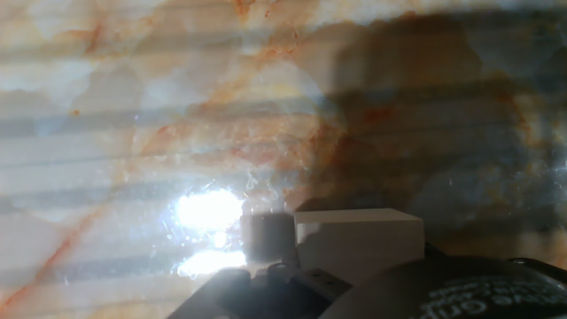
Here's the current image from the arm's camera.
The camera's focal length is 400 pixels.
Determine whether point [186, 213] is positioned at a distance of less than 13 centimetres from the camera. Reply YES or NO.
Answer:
NO.
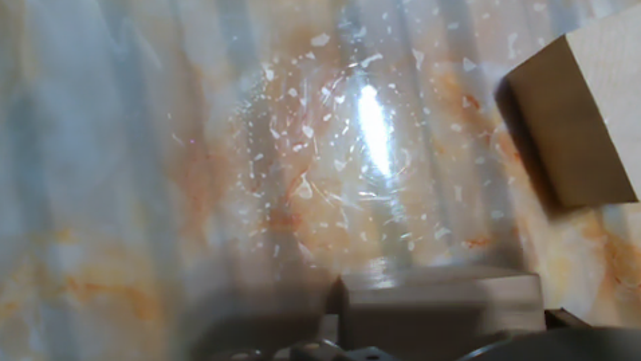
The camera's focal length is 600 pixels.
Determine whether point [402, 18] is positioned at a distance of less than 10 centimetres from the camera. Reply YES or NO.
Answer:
NO.
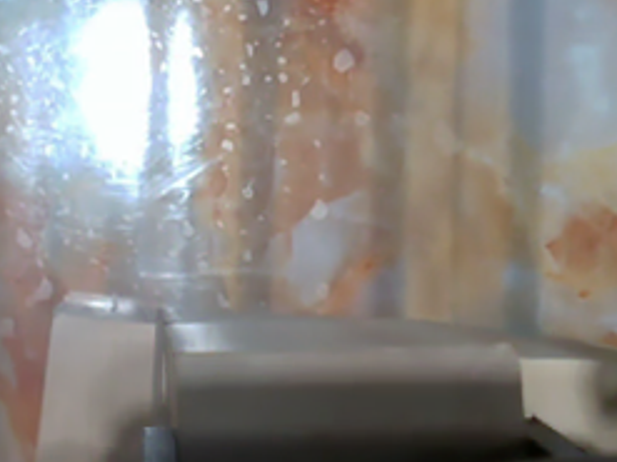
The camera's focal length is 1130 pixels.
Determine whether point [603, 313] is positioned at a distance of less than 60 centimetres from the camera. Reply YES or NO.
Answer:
YES.
